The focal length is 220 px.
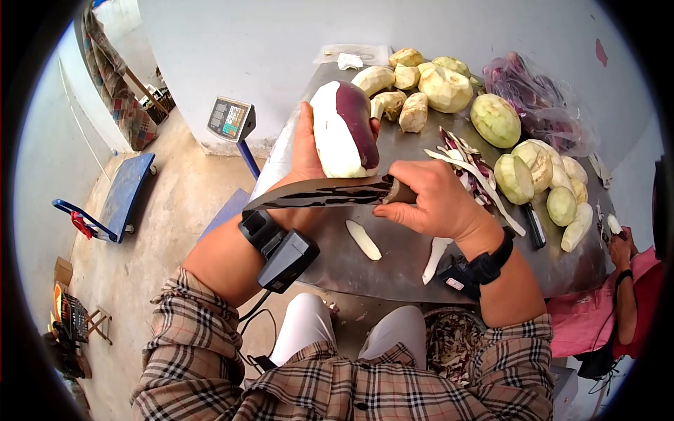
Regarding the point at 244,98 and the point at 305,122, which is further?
the point at 244,98

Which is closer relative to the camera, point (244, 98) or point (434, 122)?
point (434, 122)

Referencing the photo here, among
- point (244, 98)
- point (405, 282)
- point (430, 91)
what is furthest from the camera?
point (244, 98)

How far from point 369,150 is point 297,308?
51.3 centimetres

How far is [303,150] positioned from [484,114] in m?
0.415

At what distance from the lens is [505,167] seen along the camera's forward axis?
0.990 ft

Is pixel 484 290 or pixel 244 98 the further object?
pixel 244 98

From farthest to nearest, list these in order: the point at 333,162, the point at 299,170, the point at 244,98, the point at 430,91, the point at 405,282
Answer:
the point at 244,98 → the point at 430,91 → the point at 405,282 → the point at 299,170 → the point at 333,162

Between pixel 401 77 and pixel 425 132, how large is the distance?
0.547 feet

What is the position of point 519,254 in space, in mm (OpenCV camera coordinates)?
(218, 55, 192)

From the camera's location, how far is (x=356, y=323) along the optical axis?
0.923m

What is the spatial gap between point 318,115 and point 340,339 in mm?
997

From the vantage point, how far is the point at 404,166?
0.202m

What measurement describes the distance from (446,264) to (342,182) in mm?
179

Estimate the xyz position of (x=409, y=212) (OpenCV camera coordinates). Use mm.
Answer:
(66, 2, 204)

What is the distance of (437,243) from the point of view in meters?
0.284

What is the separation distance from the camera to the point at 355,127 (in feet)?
0.656

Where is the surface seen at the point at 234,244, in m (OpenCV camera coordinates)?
(-0.112, 0.036, 0.204)

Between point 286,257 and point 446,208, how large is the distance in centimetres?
16.2

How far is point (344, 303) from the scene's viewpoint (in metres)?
0.970

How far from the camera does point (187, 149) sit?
143.4 cm

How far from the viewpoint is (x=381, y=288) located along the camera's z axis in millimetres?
262

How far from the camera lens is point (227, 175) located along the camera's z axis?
1367mm
